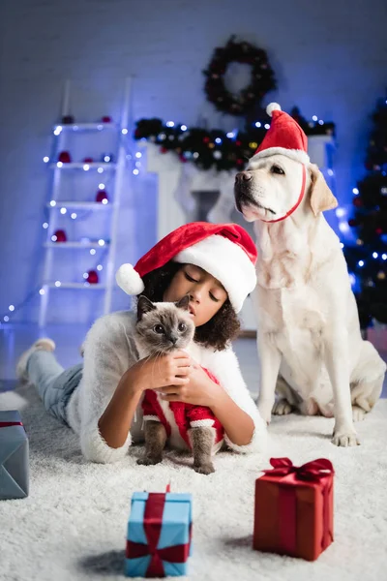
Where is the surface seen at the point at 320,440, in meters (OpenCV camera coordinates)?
(0.40, 0.47, 2.10)

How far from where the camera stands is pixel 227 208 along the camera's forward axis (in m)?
5.91

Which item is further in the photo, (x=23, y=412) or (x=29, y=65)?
(x=29, y=65)

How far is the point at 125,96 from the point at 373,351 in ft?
15.0

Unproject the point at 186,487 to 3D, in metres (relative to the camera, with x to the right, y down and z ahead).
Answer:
(-0.02, 0.47, 1.57)

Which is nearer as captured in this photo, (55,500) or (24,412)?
(55,500)

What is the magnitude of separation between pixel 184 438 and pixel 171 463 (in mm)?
113

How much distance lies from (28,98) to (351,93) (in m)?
3.14

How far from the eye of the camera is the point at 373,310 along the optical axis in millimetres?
4770

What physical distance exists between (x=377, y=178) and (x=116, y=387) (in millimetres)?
3938

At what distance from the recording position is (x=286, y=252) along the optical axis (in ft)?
7.29

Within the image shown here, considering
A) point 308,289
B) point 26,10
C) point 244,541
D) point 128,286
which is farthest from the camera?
point 26,10

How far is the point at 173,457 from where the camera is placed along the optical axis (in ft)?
5.92

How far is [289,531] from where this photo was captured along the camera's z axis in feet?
3.89

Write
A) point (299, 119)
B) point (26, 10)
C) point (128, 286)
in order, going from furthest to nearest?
point (26, 10)
point (299, 119)
point (128, 286)

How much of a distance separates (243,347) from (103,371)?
3.12 m

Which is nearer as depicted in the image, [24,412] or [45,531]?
[45,531]

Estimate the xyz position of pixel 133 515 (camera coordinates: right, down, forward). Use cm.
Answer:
(-10, 37, 109)

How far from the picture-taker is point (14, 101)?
6.62m

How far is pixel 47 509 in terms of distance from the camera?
55.6 inches

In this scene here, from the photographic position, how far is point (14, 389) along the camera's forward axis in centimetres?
293

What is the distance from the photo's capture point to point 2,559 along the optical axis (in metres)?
1.16

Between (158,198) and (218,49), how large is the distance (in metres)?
1.48
